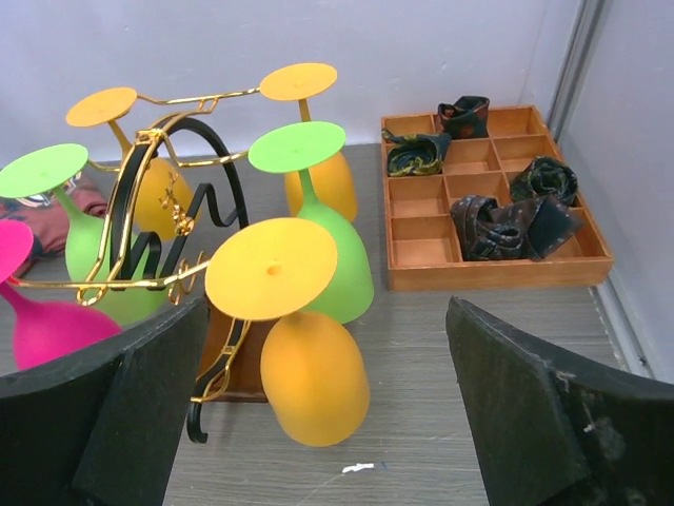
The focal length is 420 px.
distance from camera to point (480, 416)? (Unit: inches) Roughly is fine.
5 inches
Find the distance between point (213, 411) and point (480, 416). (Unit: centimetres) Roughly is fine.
41 centimetres
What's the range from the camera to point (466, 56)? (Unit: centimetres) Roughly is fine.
66 centimetres
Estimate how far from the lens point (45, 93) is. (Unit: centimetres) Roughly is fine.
76 centimetres
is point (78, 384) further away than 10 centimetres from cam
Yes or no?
no
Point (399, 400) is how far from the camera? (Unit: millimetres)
450 millimetres
